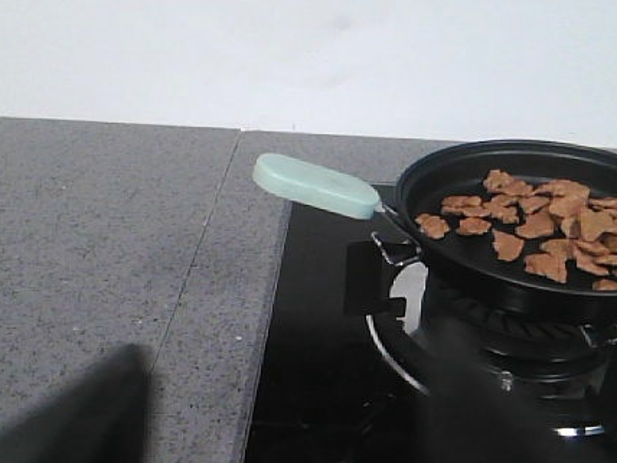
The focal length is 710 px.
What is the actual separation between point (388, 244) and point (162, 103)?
35.6 cm

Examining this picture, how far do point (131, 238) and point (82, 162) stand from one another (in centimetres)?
13.7

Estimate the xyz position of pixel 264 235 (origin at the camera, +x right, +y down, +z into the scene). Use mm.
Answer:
(-32, 3, 519)

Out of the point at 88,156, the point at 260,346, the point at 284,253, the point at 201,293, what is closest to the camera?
the point at 260,346

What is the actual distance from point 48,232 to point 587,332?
0.369 metres

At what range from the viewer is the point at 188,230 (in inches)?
20.55

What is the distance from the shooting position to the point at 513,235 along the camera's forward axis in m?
0.394

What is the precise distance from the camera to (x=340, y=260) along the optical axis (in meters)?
0.490

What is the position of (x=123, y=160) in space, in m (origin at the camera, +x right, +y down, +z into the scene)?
(-0.160, -0.061, 0.613)

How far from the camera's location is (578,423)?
35.0 centimetres

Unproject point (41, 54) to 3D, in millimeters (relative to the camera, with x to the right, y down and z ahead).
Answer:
(-244, -162, 650)

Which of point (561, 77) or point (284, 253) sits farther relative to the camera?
point (561, 77)

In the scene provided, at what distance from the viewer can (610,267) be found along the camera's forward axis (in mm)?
364

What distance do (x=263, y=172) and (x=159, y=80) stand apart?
0.352 metres

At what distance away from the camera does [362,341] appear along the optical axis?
1.371 ft

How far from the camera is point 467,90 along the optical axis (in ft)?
2.094

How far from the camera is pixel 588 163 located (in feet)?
1.457

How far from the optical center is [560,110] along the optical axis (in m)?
0.642

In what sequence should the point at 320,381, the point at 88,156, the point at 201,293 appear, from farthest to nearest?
1. the point at 88,156
2. the point at 201,293
3. the point at 320,381

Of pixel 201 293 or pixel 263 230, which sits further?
pixel 263 230

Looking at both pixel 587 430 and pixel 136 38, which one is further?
pixel 136 38

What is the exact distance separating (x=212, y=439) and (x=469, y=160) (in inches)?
9.07

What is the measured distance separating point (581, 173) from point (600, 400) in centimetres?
15.4
